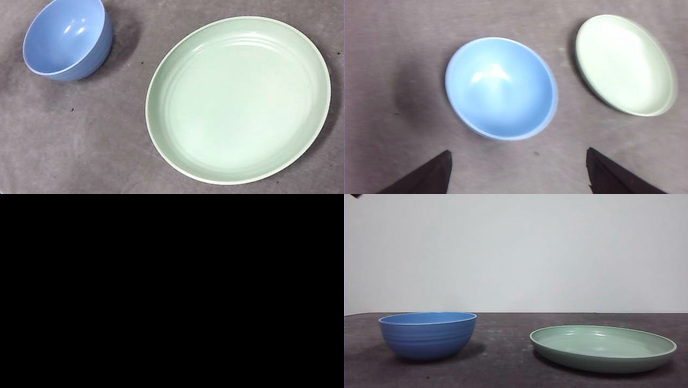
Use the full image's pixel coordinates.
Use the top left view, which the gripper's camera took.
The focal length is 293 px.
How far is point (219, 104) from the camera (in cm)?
35.0
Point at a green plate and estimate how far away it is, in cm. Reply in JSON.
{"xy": [237, 100], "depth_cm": 34.4}
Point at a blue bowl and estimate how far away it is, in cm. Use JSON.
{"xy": [67, 36], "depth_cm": 46.1}
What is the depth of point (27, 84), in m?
0.482
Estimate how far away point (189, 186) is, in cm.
33.5
